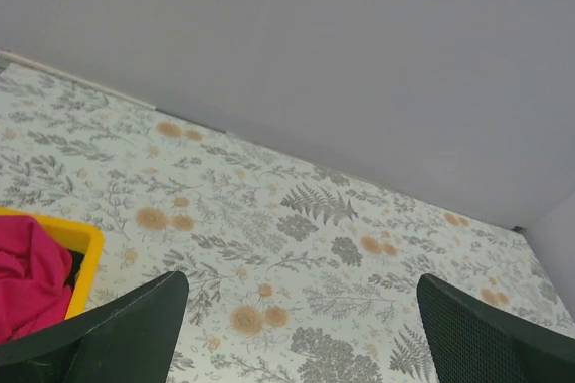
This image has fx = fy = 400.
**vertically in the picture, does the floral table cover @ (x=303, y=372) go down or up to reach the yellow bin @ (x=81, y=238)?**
up

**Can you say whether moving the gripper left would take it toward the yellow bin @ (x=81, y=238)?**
Yes

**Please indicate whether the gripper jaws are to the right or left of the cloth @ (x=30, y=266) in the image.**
right

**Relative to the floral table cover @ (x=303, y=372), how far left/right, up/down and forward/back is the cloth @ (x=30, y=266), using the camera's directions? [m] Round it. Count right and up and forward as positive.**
-0.23, 0.13, -0.13

